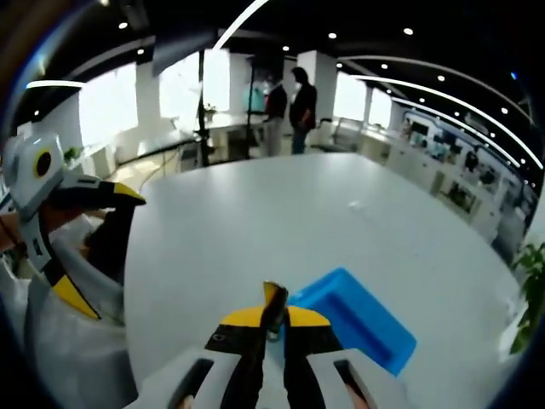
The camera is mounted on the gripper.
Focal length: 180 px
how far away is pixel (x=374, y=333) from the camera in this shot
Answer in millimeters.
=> 195
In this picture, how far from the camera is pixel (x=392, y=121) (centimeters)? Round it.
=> 426
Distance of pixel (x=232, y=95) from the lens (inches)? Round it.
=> 117
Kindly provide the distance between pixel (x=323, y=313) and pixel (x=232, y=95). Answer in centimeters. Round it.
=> 389
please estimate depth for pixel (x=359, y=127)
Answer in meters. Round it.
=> 2.09
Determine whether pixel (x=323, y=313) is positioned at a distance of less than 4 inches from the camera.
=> No
